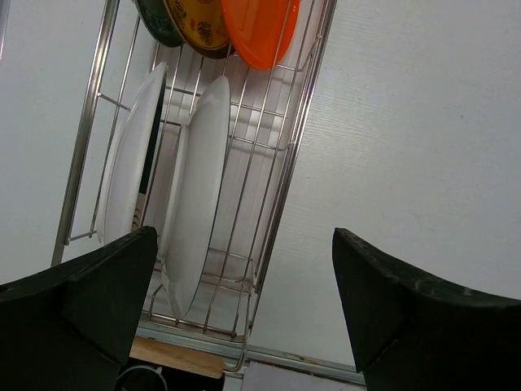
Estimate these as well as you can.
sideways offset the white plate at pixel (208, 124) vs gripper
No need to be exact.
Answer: Left by 24 mm
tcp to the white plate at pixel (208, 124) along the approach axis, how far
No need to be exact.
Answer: 83 mm
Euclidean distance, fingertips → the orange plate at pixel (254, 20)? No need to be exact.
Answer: 293 mm
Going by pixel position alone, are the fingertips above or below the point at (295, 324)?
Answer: Above
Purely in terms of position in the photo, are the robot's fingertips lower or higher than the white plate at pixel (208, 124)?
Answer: Lower
